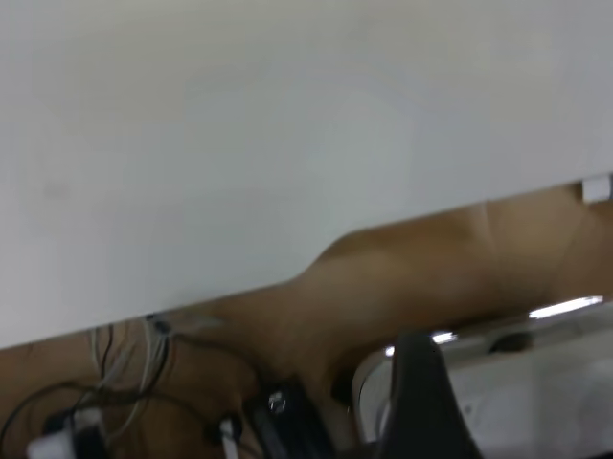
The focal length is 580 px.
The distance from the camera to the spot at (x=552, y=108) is 45.1 cm.
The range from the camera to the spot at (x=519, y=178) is 44.7 cm.
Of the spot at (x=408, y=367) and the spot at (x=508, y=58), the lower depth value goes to the spot at (x=408, y=367).
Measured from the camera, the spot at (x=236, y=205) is 43.5 cm away.
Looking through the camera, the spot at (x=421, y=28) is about 45.0 cm away.
